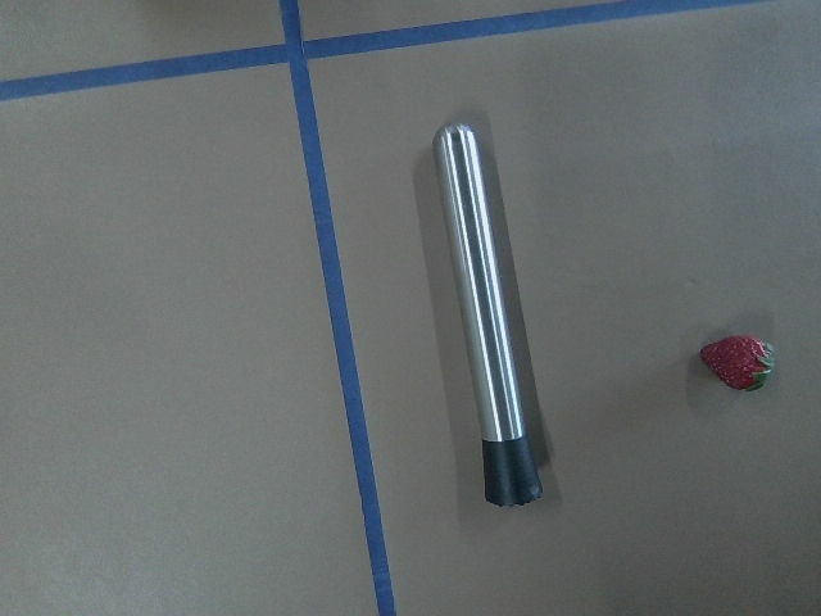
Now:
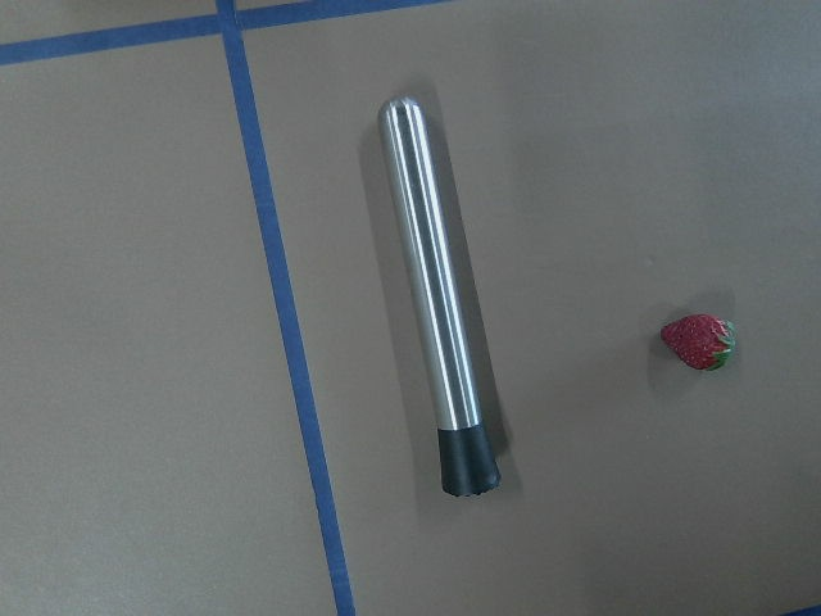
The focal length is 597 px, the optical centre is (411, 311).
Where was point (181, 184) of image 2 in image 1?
[246, 201]
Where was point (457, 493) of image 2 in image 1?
[500, 503]
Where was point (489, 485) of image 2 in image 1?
[531, 497]
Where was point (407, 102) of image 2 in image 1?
[461, 128]
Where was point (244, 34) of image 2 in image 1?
[309, 62]
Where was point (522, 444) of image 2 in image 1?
[563, 458]
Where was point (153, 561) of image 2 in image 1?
[206, 559]
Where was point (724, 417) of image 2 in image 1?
[762, 438]
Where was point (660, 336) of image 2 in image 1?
[699, 356]
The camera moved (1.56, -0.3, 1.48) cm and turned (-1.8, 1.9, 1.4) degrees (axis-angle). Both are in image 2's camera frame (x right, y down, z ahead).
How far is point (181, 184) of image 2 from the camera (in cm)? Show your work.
Same point in image 1: (246, 201)
Lens distortion: small
Corrected for the turn = (246, 201) rotated by (1.8, -1.9, -1.4) degrees = (220, 185)
Parallax in x = 220 - 181 = 39 px
Pixels from centre = 220 - 411 = -191 px
Depth = (focal length * move right - pixels from centre * move ahead) / parallax = (597 * 1.56 - (-191) * 1.48) / 39 = (931.32 - (-282.68)) / 39 = 1214 / 39 = 31.1 cm
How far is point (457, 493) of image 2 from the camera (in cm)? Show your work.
Same point in image 1: (500, 503)
Lens distortion: small
Corrected for the turn = (500, 503) rotated by (1.8, -1.9, -1.4) degrees = (483, 480)
Parallax in x = 483 - 457 = 26 px
Pixels from centre = 483 - 411 = 72 px
Depth = (focal length * move right - pixels from centre * move ahead) / parallax = (597 * 1.56 - 72 * 1.48) / 26 = (931.32 - 106.56) / 26 = 824.76 / 26 = 31.7 cm
